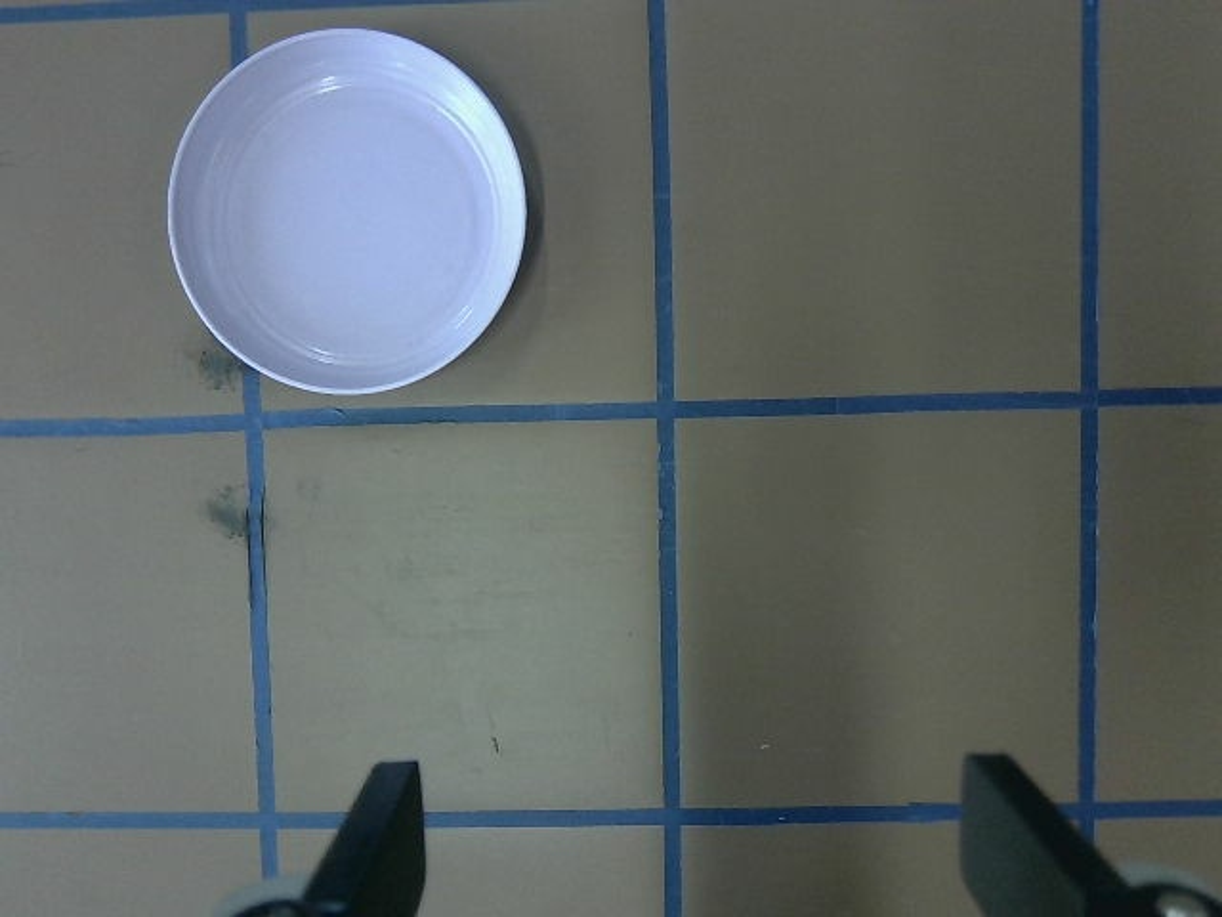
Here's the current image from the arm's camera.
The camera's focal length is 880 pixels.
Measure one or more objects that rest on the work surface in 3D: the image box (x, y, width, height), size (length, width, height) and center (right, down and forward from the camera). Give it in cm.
- white plate: [168, 29, 357, 365]; [19.2, 19.1, 2.4]; [-14.6, -13.5, 49.6] cm

